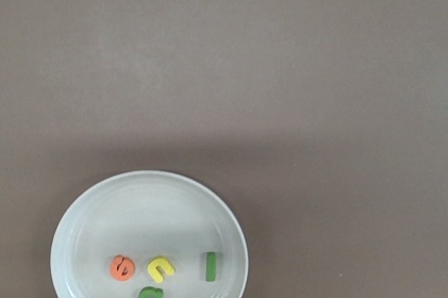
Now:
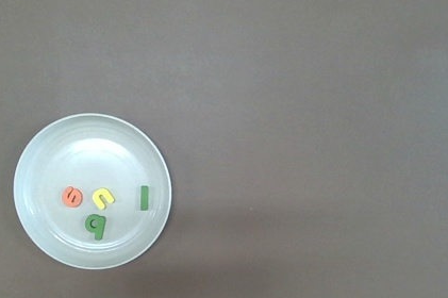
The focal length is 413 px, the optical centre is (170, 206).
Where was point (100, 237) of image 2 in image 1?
out of view
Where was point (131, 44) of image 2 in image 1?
[195, 75]
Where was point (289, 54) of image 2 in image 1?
[402, 84]
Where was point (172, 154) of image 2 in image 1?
[247, 213]
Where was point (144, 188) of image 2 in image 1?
[210, 255]
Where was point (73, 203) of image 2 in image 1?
[124, 276]
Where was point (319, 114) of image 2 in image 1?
[435, 160]
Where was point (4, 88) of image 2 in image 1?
[32, 136]
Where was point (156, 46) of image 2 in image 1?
[228, 77]
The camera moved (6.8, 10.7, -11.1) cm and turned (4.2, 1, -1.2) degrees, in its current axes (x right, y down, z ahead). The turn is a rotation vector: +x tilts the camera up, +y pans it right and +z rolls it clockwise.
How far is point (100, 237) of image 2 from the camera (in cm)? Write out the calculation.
Same point in image 1: out of view, so can't triangulate
Depth by eye ≈ 54.5 cm
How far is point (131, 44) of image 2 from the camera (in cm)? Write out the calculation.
Same point in image 1: (195, 75)
Lens distortion: small
Without the rotation = (195, 75) rotated by (-4.2, -1, 1.2) degrees = (190, 108)
Parallax in y = 108 − 44 = 64 px
Pixels from centre = 108 − 206 = -98 px
Depth = (focal length × move down − pixels from centre × move ahead) ÷ parallax = (413 × 10.7 − (-98) × (-11.1)) ÷ 64 = (4419.1 − 1087.8) ÷ 64 = 3331.3 ÷ 64 = 52.1 cm
